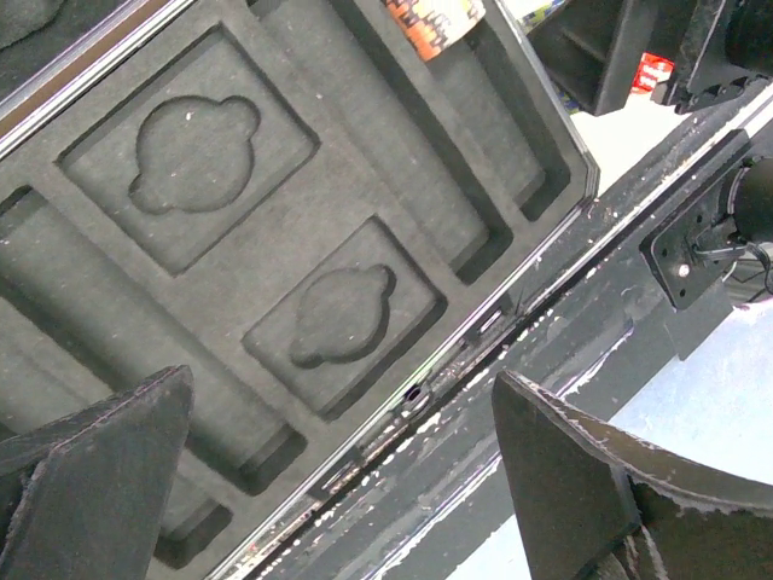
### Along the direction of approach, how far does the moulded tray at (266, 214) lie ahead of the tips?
10.5 centimeters

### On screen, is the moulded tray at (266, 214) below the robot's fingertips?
no

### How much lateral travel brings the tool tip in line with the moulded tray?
left by 4.0 centimeters

